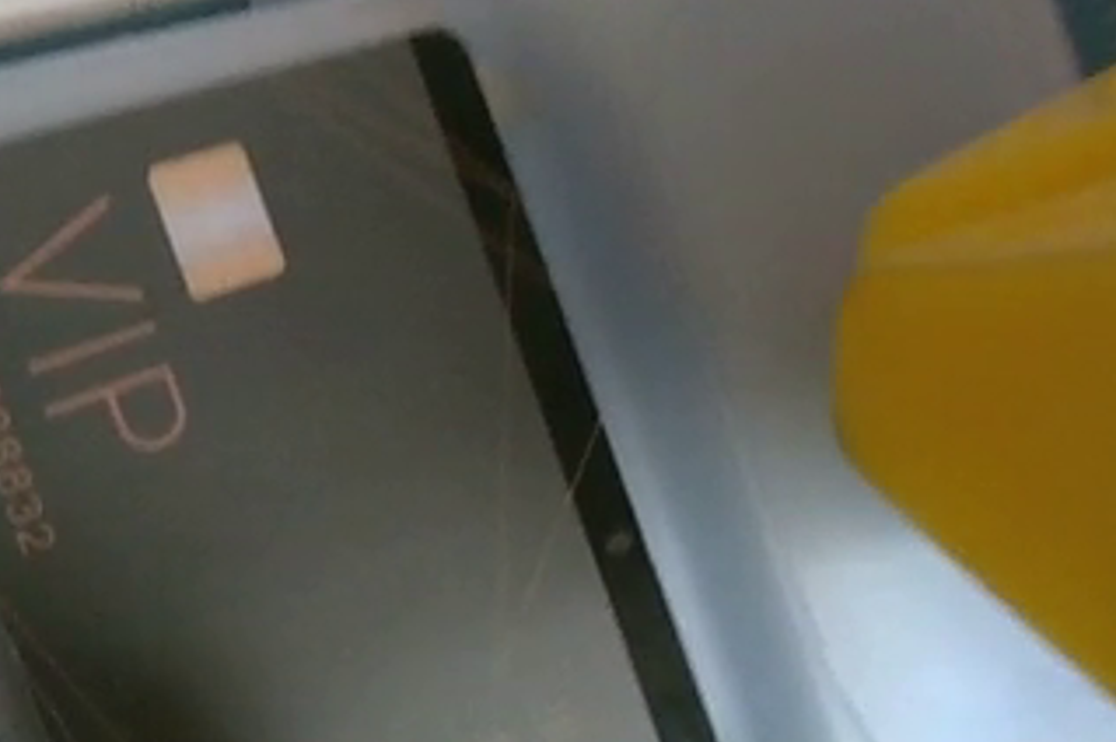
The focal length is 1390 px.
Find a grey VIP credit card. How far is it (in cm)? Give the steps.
Position in the image: (246, 376)
Endpoints: (18, 650), (605, 440)
Span in pixels = sqrt((605 - 18)**2 + (650 - 440)**2) = 623 px
Actual span ~ 5.3 cm
Distance = focal length * actual span / span in pixels = 1390 * 5.3 / 623 = 11.8 cm
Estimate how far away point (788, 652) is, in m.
0.130
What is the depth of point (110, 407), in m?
0.105
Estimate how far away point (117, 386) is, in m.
0.105
